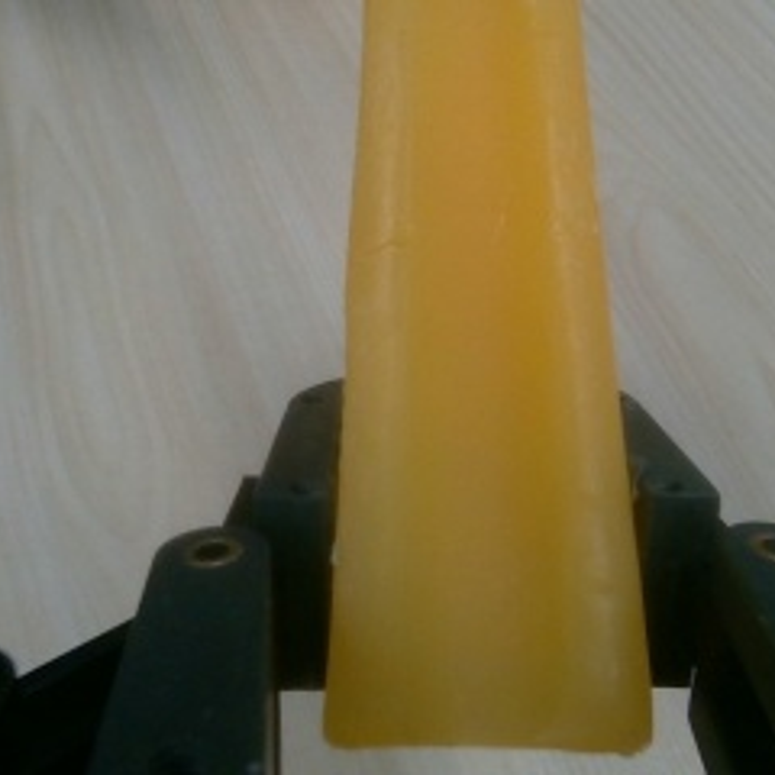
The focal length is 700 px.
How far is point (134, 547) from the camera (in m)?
0.192
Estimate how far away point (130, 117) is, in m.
0.264
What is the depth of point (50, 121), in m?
0.264
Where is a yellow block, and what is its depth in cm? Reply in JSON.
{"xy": [485, 586], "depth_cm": 6.8}
